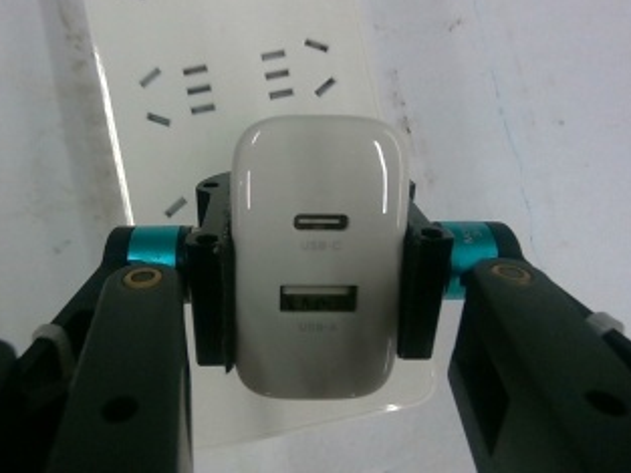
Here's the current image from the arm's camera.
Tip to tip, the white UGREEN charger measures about 5.9 centimeters.
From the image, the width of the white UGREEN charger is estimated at 3.3 centimeters.
